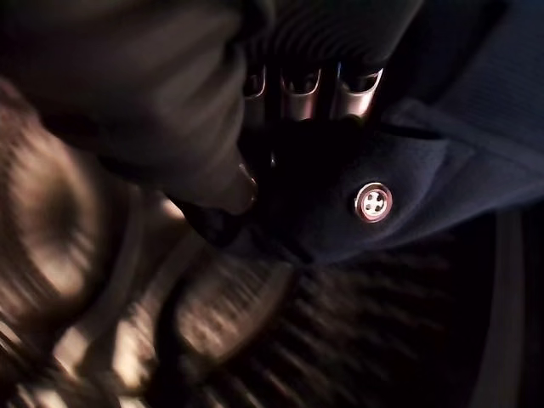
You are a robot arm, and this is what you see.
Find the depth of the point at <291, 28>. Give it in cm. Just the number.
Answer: 6.4
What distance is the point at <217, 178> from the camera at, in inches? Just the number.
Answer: 3.4
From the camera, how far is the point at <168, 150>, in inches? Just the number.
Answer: 2.6
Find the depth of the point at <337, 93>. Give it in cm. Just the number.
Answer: 8.2
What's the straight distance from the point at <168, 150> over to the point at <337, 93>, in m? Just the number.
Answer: 0.053
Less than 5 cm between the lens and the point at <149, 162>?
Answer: Nope
